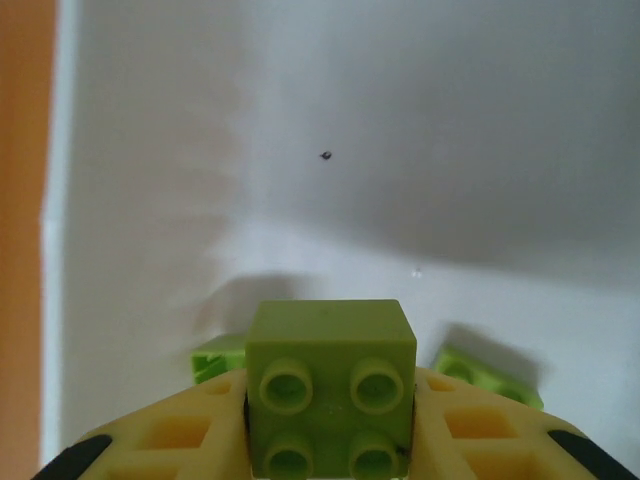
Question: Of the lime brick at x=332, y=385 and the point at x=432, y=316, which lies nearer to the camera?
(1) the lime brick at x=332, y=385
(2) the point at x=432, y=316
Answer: (1) the lime brick at x=332, y=385

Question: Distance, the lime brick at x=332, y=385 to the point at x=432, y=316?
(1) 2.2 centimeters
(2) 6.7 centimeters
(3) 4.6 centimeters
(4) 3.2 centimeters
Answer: (2) 6.7 centimeters

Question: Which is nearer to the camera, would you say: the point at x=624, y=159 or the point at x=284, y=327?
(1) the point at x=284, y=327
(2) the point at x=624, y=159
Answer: (1) the point at x=284, y=327

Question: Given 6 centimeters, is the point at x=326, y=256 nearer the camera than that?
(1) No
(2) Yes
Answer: (1) No

